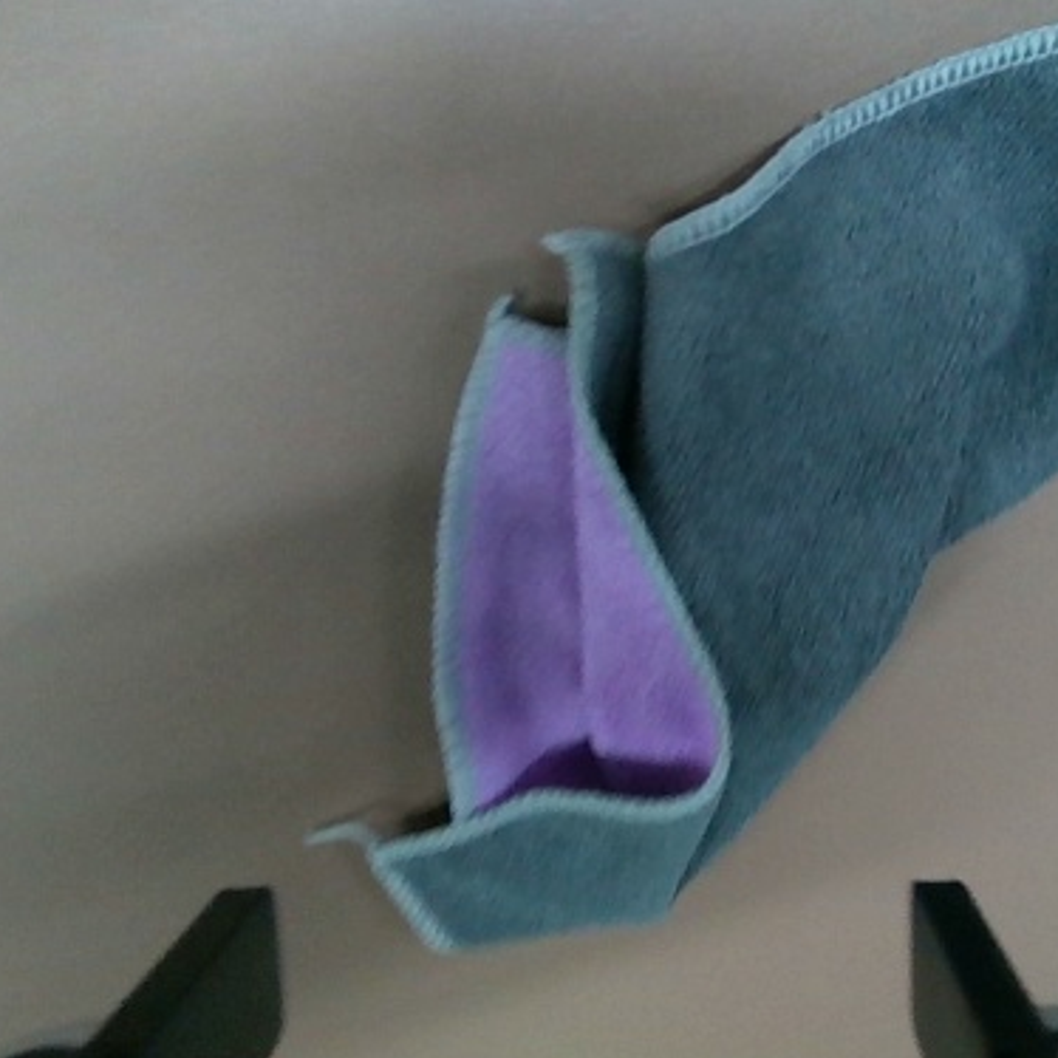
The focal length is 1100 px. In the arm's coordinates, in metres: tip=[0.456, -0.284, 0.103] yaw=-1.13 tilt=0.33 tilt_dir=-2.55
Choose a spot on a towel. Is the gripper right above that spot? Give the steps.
Towel: pixel (711, 479)
Where the gripper would land: (597, 595)
Offset right in the picture ≈ 0.026 m
Offset up in the picture ≈ 0.027 m
Picture right, in the arm's axes = (cos(yaw), sin(yaw)) = (cos(-1.13), sin(-1.13)) = (0.427, -0.904)
Picture up, in the arm's axes = (-sin(yaw), cos(yaw)) = (0.904, 0.427)
Move = offset right · picture right + offset up · picture up = 0.026 · (0.427, -0.904) + 0.027 · (0.904, 0.427) = (0.036, -0.012) m
Target = tip + move = (0.456, -0.284) + (0.036, -0.012) = (0.492, -0.296) m
Length of the move = √(0.036² + (-0.012)²) = 0.038 m
Lined up (within 0.02 m)? 0.038 ≥ 0.02, so no
